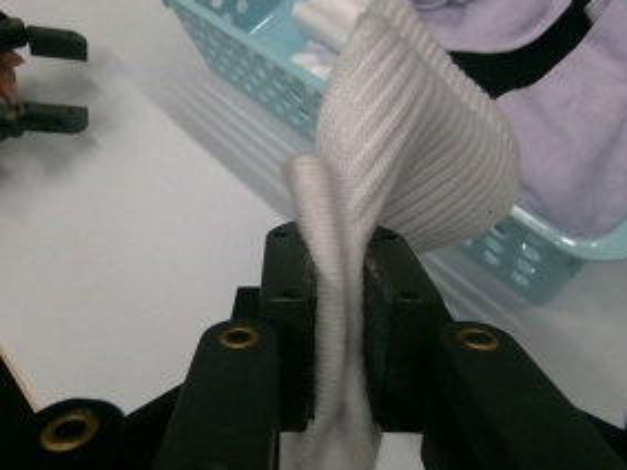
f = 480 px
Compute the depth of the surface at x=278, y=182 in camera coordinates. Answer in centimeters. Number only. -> 29.4
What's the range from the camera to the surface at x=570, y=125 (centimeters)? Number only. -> 24.1
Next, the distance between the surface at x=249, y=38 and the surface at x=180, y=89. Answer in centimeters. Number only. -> 13.5
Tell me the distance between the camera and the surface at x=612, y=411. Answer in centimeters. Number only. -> 20.7
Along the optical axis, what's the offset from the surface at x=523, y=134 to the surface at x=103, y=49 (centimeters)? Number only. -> 15.5
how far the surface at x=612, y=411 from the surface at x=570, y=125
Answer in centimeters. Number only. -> 13.2
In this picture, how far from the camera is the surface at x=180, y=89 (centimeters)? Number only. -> 34.7
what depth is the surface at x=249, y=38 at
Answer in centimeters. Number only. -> 23.0
